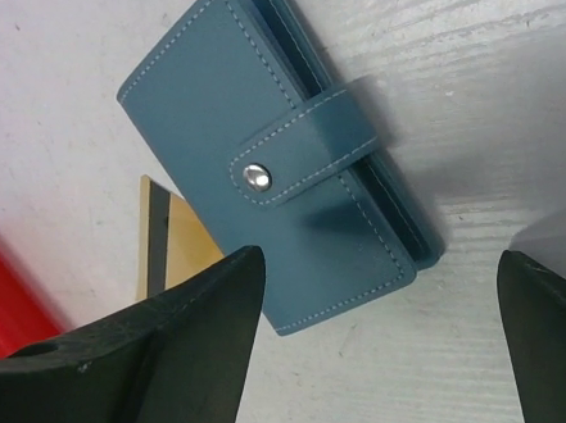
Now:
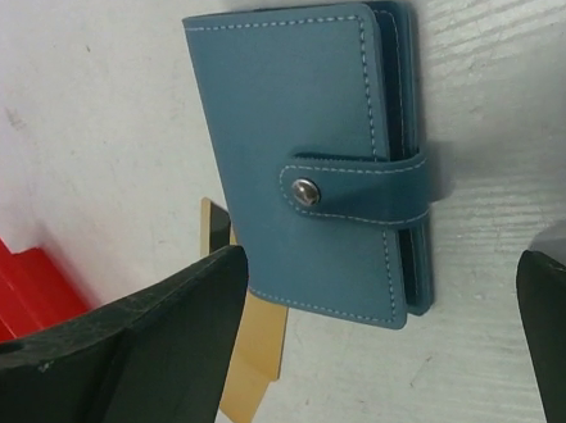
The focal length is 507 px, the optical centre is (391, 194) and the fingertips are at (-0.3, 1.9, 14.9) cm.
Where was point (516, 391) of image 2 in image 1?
[434, 353]
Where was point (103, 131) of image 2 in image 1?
[36, 112]
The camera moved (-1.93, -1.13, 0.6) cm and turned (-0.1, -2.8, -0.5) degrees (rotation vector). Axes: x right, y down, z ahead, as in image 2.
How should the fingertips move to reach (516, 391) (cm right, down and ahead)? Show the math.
In image 1: (434, 353)
Lens distortion: small
Corrected for the turn = (434, 353) rotated by (0.1, 2.8, 0.5) degrees = (458, 353)
Disparity in x = 458 - 516 = -58 px
Pixels from centre = 458 - 391 = 67 px
Depth = (focal length * move right - pixels from centre * move ahead) / disparity = (507 * (-1.93) - 67 * 0.6) / (-58) = (-978.51 - 40.2) / (-58) = -1018.71 / (-58) = 17.6 cm
Right of the camera = (x - centre x) * depth / focal length = (516 - 391) * 17.6 / 507 = 4.3 cm
Down from the camera = (y - centre y) * depth / focal length = (391 - 194) * 17.6 / 507 = 6.8 cm
Offset = (right, down, depth) - fingertips = (4.3, 6.8, 17.6) - (-0.3, 1.9, 14.9) = (4.6, 4.9, 2.7) cm
If I closed now, would that point be between the fingertips? no
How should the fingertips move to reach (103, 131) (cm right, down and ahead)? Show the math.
In image 1: (36, 112)
Lens distortion: small
Corrected for the turn = (36, 112) rotated by (0.1, 2.8, 0.5) degrees = (72, 111)
Disparity in x = 72 - 103 = -31 px
Pixels from centre = 72 - 391 = -319 px
Depth = (focal length * move right - pixels from centre * move ahead) / disparity = (507 * (-1.93) - (-319) * 0.6) / (-31) = (-978.51 - (-191.4)) / (-31) = -787.11 / (-31) = 25.4 cm
Right of the camera ~ -14.6 cm
Down from the camera ~ -3.2 cm
Offset = (right, down, depth) - fingertips = (-14.6, -3.2, 25.4) - (-0.3, 1.9, 14.9) = (-14.3, -5.1, 10.5) cm
If I closed now, would that point be between the fingertips? no
